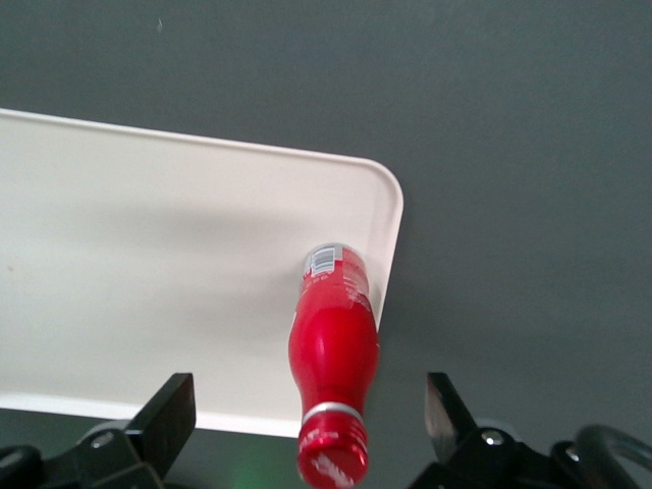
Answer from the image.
> Which side of the fingers is the bottle on, and how far over? Use inches. Return JSON. Use signs: + is right.
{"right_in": 0.4}
> Find the distance between the bottle and the camera. Use inches. Return JSON.
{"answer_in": 7.5}
